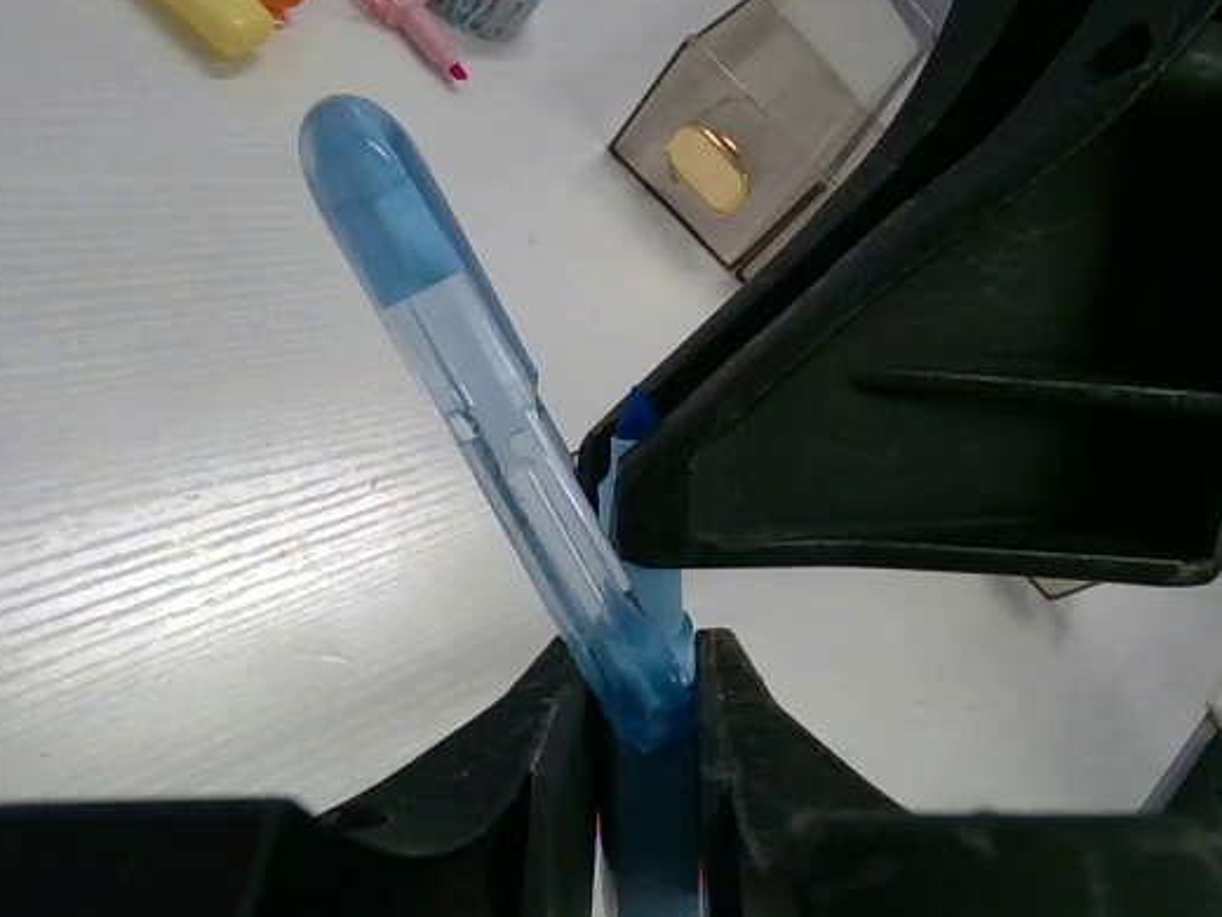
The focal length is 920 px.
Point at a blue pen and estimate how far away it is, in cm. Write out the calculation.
Pixel: (384, 208)
Opposite edges: (326, 103), (676, 739)
Apparent span = √((676 − 326)² + (739 − 103)²) = 726 px
True span ≈ 8.0 cm
Distance = focal length × true span ÷ apparent span = 920 × 8.0 ÷ 726 = 10.1 cm
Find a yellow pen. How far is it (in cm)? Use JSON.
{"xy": [222, 12], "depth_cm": 29.4}
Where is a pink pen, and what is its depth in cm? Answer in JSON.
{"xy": [393, 8], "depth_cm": 35.2}
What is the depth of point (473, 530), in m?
0.295
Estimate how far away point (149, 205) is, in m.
0.272
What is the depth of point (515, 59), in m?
0.394
